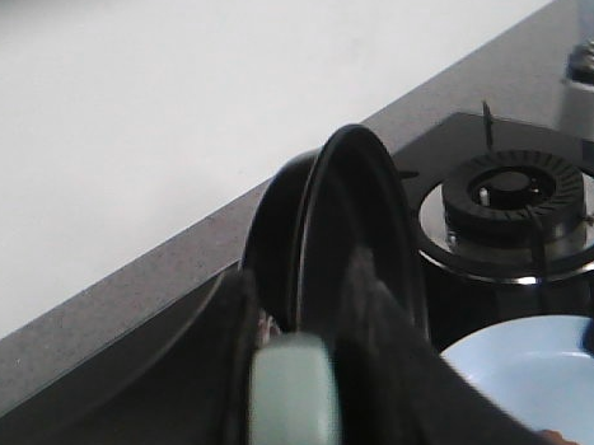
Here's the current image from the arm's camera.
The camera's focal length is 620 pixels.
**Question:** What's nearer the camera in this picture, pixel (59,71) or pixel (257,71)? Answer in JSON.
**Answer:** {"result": "pixel (59,71)"}

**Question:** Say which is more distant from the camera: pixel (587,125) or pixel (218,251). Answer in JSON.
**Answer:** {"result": "pixel (218,251)"}

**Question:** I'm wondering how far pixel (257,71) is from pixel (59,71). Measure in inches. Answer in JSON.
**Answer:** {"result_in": 8.1}

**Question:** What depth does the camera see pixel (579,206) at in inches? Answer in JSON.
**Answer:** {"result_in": 19.1}

